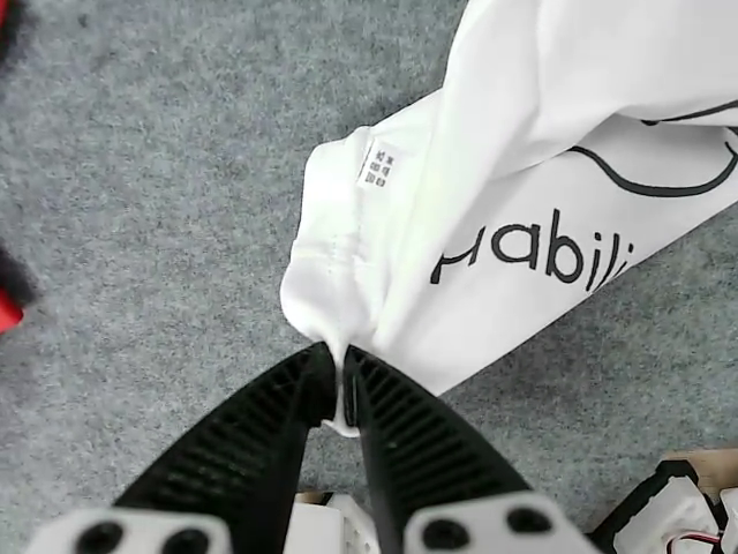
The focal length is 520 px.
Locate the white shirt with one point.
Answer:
[519,172]

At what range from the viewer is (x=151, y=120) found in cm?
20.8

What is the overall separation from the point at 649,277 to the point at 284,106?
173 mm

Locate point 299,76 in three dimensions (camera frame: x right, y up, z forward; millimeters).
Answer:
(-21, 75, 202)

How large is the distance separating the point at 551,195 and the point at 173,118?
0.478 ft

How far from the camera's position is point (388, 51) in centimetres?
19.8

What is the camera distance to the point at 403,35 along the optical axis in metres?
0.196

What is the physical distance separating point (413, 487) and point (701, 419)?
0.787 feet

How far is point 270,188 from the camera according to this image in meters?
0.219

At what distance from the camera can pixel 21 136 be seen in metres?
0.211

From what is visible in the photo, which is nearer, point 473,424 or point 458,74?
point 458,74

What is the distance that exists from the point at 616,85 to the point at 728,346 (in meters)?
0.158

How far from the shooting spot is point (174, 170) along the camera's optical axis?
8.50 inches

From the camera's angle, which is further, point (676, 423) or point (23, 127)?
point (676, 423)

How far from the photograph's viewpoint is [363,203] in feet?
0.547

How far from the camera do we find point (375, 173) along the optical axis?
16.8cm

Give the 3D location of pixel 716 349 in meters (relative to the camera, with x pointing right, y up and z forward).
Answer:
(0.169, -0.036, 0.245)
